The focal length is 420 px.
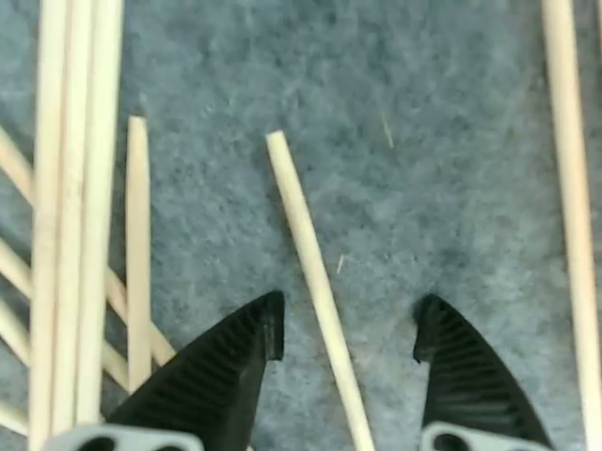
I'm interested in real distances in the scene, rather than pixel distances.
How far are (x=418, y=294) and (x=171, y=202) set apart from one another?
0.230ft

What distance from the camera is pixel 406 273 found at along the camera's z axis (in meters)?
0.115

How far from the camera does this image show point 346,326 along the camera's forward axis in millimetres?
120

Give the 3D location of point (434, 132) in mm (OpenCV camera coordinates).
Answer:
(30, -23, 103)

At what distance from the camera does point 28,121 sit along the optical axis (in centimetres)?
10.3

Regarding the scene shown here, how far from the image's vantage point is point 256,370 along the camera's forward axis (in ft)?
0.331

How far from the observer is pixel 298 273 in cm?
11.5

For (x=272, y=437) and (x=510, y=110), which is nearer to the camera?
(x=510, y=110)

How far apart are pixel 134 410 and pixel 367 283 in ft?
0.207

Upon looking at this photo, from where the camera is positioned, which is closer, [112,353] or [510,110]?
[510,110]

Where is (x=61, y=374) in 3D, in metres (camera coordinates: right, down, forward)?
(-0.066, 0.039, 0.112)

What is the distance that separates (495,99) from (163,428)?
10.0cm

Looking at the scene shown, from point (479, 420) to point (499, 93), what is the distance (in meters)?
0.072

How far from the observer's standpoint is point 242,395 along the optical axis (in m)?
0.089

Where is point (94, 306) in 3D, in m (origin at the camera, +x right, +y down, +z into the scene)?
(-0.056, 0.021, 0.110)

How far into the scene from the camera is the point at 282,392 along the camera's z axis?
5.01 inches

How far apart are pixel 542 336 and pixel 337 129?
83mm

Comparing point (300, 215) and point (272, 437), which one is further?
point (272, 437)

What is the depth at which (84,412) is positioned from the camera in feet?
0.383

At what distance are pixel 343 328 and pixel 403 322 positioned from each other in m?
0.017

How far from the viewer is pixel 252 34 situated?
9.6cm
